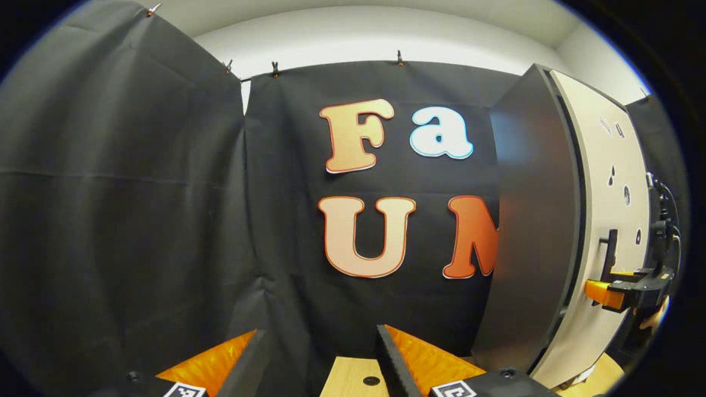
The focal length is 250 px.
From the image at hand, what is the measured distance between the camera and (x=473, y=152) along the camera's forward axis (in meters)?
0.814

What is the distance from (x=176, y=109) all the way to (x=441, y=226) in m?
0.918

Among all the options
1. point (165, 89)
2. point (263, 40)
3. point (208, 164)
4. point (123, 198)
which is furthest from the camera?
point (263, 40)

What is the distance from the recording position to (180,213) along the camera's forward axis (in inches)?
20.06

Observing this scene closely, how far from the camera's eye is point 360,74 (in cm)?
93.9

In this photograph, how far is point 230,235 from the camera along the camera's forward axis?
2.401 ft

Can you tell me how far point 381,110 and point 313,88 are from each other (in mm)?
319

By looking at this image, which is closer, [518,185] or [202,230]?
[518,185]

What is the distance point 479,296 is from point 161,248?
1.004 meters

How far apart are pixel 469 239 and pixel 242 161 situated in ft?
2.932

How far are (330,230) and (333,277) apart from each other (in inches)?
7.91

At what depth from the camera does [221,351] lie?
90mm

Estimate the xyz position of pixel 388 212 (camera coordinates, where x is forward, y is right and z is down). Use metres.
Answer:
(0.823, 0.121, 0.053)

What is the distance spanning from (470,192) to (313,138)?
2.040ft

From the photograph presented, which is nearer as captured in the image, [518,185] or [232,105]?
[518,185]

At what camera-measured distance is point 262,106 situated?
3.096 ft

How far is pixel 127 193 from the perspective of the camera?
0.341 metres

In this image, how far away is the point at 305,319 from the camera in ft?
2.839

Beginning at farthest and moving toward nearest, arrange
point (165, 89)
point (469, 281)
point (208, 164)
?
point (469, 281) → point (208, 164) → point (165, 89)

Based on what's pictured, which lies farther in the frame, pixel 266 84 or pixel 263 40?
pixel 263 40

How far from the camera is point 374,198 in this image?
843mm

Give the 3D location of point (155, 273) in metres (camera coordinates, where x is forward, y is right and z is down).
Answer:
(0.383, -0.433, 0.180)

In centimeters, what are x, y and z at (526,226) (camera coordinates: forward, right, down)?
(44.6, 39.7, 5.7)
